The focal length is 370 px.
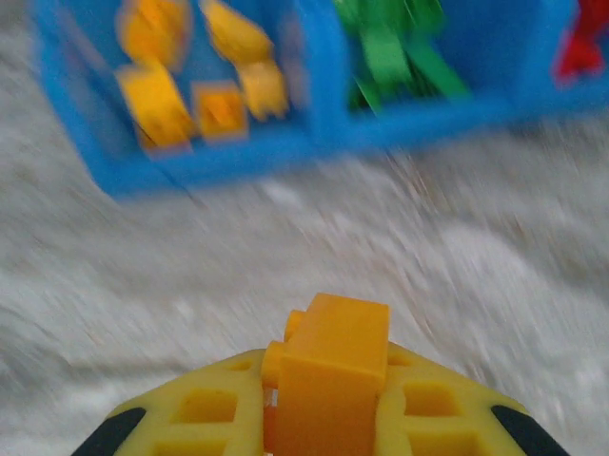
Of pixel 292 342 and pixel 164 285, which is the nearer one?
pixel 292 342

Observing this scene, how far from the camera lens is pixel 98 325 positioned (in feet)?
0.86

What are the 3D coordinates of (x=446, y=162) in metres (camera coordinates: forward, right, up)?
(0.319, 0.118, 0.056)

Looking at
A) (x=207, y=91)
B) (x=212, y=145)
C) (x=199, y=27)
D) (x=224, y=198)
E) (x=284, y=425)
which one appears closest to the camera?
(x=284, y=425)

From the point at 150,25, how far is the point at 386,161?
214 millimetres

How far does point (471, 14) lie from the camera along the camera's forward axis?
0.29m

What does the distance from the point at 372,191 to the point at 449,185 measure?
0.07m

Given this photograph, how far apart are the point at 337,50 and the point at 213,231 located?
15.7 centimetres

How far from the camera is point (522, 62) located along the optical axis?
0.831 ft

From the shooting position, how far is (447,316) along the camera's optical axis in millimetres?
283

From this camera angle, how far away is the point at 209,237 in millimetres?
287

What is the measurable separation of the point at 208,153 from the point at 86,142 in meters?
0.07

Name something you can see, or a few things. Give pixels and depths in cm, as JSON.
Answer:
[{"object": "orange-yellow bricks", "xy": [221, 111], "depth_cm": 26.9}]

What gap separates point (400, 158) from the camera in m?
0.32

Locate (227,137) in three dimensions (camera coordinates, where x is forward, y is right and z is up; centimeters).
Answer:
(27.4, -6.0, 6.7)

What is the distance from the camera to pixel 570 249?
1.001ft

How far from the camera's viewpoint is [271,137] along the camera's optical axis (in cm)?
25.0

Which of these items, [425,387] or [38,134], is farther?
[38,134]
